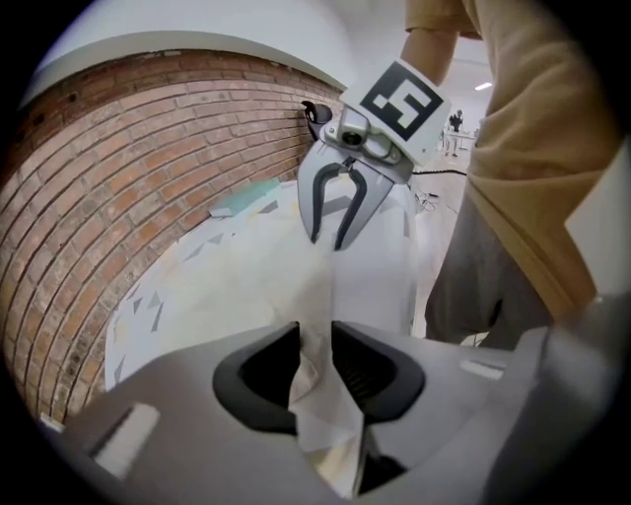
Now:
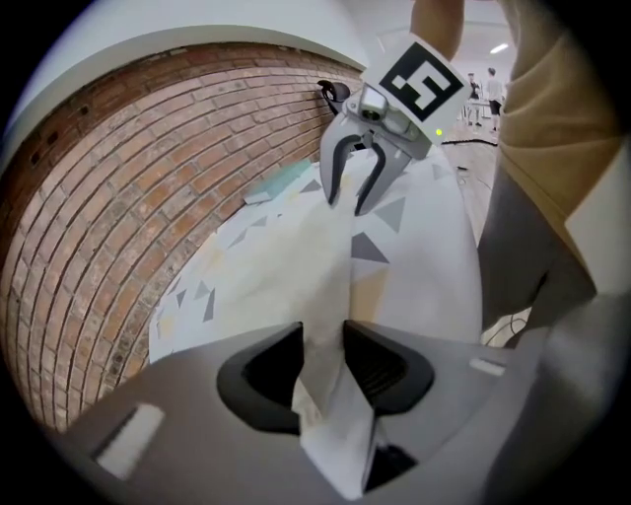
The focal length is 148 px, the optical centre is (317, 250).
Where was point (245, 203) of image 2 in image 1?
[209, 215]
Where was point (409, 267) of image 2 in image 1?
[322, 303]
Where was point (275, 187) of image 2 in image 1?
[239, 204]
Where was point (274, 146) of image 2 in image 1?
[247, 161]
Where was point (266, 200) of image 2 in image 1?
[228, 216]
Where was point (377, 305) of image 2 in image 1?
hidden
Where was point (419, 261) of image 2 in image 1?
[333, 297]
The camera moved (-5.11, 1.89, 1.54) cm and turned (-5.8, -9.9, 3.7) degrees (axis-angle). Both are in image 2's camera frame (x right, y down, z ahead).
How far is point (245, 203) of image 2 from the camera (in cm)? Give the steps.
In image 1: (209, 215)
Lens distortion: too large to triangulate
Depth ~ 50.6 cm
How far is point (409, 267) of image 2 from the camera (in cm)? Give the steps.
In image 1: (322, 303)
Lens distortion: too large to triangulate
Depth ~ 11.9 cm
